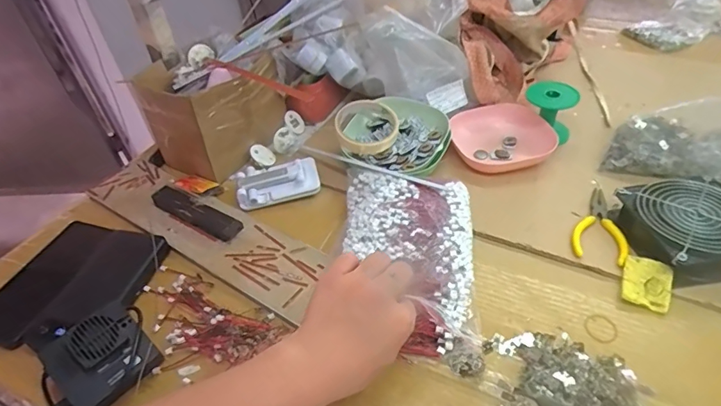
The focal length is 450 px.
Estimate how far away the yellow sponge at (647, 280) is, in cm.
46.7
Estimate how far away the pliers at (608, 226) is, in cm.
53.0
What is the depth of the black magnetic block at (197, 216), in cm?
56.8
